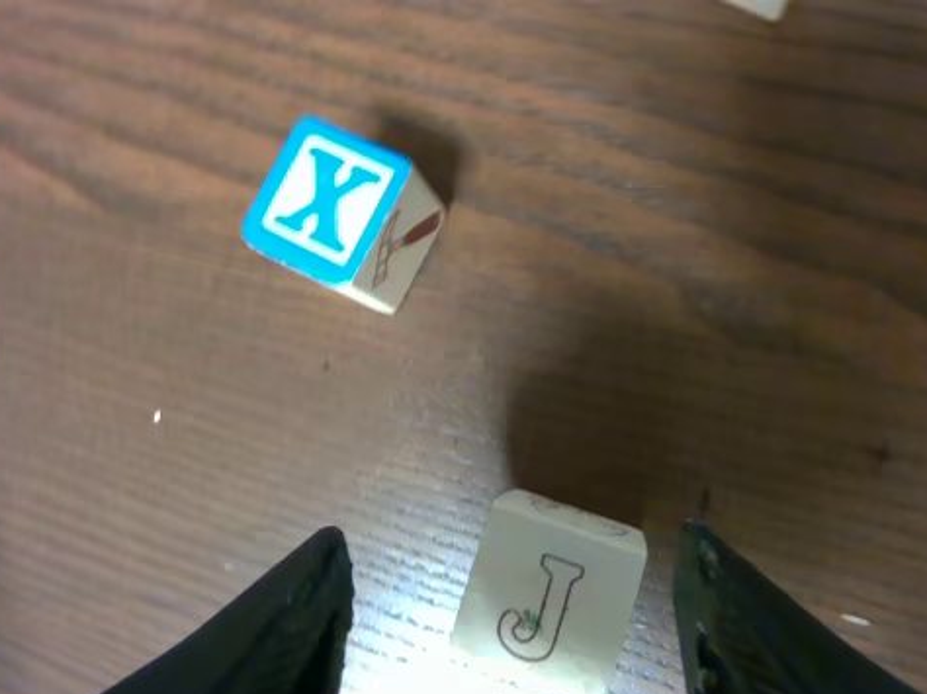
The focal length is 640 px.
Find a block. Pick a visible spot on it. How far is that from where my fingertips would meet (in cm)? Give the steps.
Where the fingertips would meet: at (499, 581), depth ~ 9.5 cm
Block: at (347, 214), depth ~ 13.3 cm
Ahead = object depth - fingertip depth = 13.3 - 9.5 = 3.8 cm
Right of the fingertips ~ -3.2 cm
Down from the fingertips ~ -6.3 cm
Total distance = sqrt(ahead**2 + right**2 + down**2) = sqrt(3.8**2 + (-3.2)**2 + (-6.3)**2) = 8.0 cm
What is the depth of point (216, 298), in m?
0.171
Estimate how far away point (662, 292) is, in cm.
15.0
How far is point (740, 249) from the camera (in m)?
0.148
